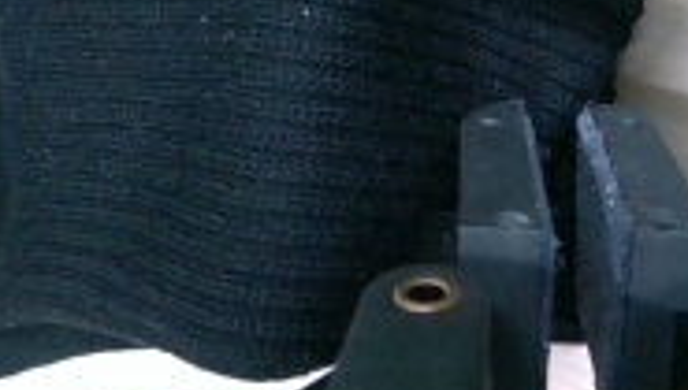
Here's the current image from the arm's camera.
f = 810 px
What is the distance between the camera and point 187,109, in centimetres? 10.5 centimetres
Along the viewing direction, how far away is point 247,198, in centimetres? 9.9 centimetres
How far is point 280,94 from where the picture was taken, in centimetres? 9.7 centimetres
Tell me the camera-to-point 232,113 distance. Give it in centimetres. 10.1 centimetres
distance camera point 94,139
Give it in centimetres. 11.7 centimetres
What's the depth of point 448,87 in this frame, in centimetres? 9.8 centimetres
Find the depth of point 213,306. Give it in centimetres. 10.2 centimetres
